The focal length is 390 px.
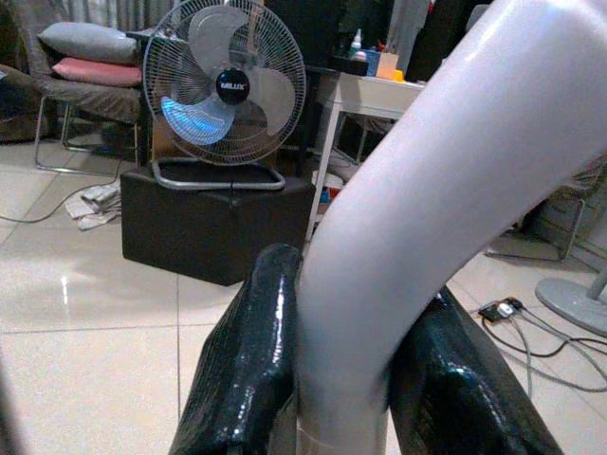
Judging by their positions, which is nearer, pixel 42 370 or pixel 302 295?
pixel 302 295

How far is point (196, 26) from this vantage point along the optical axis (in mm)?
951

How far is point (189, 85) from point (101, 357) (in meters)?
0.698

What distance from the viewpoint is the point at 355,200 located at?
61 mm

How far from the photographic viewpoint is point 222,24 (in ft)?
3.191

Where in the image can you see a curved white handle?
(455,190)

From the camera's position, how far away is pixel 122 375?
2.764ft

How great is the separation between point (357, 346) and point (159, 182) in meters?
1.072

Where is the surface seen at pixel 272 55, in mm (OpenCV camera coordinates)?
(-83, -455, 1035)

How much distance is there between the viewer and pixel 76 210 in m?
1.352

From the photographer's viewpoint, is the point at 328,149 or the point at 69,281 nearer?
the point at 69,281

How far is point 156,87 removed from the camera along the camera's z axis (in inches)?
39.14

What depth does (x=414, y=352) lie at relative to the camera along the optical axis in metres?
0.063

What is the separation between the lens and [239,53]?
3.306 feet

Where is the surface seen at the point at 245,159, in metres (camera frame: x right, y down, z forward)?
(-0.170, -0.187, 1.122)

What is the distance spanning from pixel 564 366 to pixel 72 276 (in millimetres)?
1405

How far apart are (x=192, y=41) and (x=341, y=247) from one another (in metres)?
1.048

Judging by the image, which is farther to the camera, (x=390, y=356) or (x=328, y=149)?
(x=328, y=149)
